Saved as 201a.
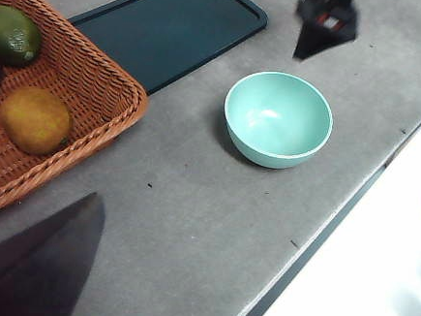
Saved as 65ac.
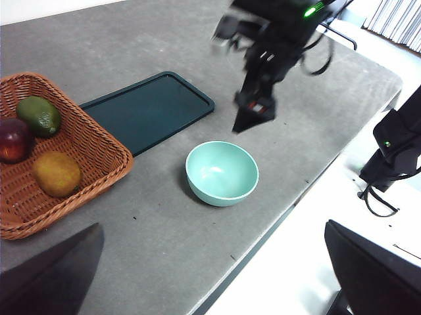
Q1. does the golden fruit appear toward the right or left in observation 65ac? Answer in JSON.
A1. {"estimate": "left"}

